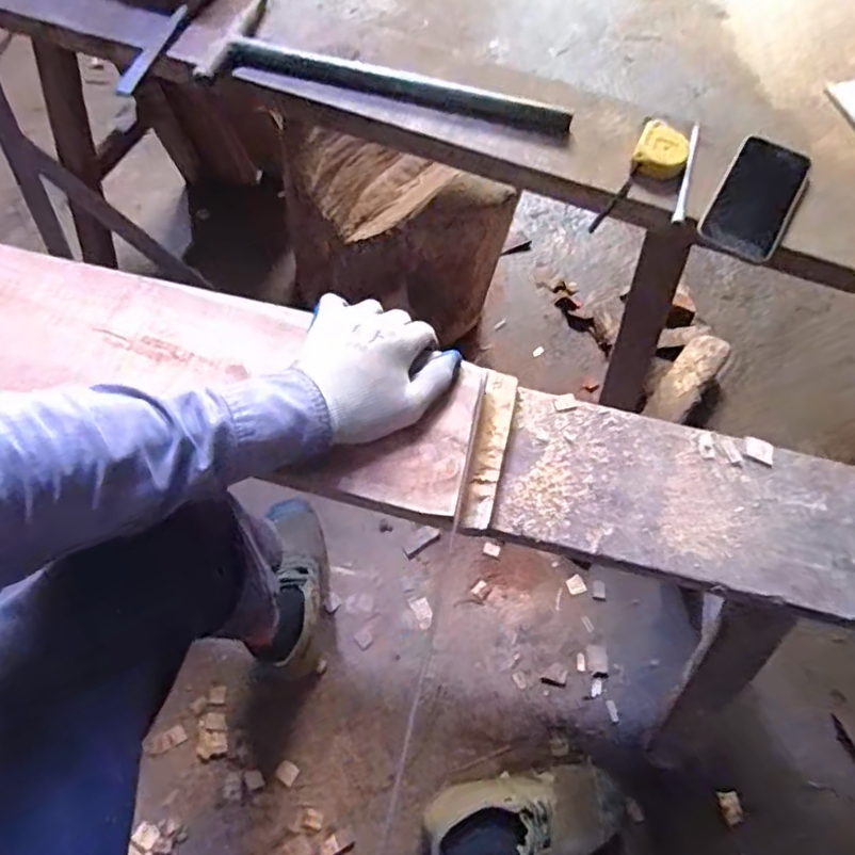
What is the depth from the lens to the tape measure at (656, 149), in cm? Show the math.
Opposite edges: (666, 121), (648, 178)
True span parallel to the image plane: about 6.4 cm
Apparent span = sqrt((666 - 648)^2 + (178 - 121)^2) = 60 px
Focal length: about 600 px
Distance from the camera = focal length * true span / apparent span = 600 * 6.4 / 60 = 64.0 cm
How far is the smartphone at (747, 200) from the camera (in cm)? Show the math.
Opposite edges: (786, 147), (728, 255)
True span parallel to the image plane: about 12.8 cm
Apparent span = sqrt((786 - 728)^2 + (255 - 147)^2) = 123 px
Distance from the camera = focal length * true span / apparent span = 600 * 12.8 / 123 = 62.4 cm
